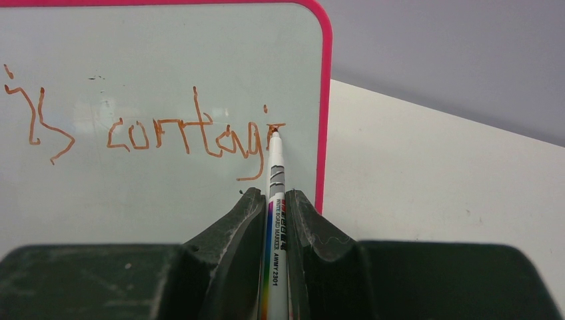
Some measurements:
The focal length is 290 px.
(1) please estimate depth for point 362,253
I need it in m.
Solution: Its depth is about 0.032 m.
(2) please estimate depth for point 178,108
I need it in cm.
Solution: Somewhere near 19.8 cm.
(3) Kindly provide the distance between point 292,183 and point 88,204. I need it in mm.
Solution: It's about 165 mm.
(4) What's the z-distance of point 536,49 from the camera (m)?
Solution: The depth is 0.348 m.
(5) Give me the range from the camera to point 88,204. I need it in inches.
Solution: The depth is 9.1 in.
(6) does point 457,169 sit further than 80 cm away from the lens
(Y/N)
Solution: N.
